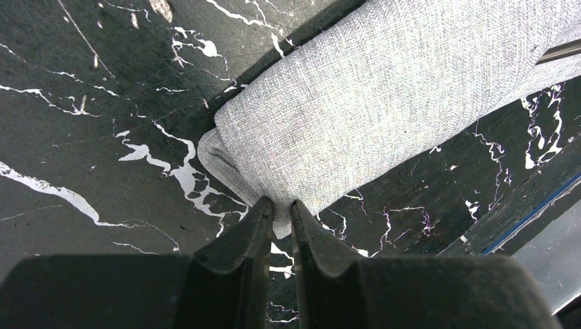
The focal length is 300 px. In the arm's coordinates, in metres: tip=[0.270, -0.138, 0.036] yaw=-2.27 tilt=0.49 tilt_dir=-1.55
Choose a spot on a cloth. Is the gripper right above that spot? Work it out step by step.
Cloth: pixel (418, 64)
Where the gripper would land: (280, 202)
Offset right in the image ≈ 0.062 m
Offset up in the image ≈ 0.064 m
Image right, in the arm's axes = (cos(yaw), sin(yaw)) = (cos(-2.27), sin(-2.27)) = (-0.644, -0.765)
Image up, in the arm's axes = (-sin(yaw), cos(yaw)) = (0.765, -0.644)
Move = offset right × image right + offset up × image up = 0.062 × (-0.644, -0.765) + 0.064 × (0.765, -0.644) = (0.009, -0.089) m
Target = tip + move = (0.270, -0.138) + (0.009, -0.089) = (0.279, -0.227) m
Length of the move = √(0.009² + (-0.089)²) = 0.089 m
Lined up (within 0.02 m)? 0.089 ≥ 0.02, so no
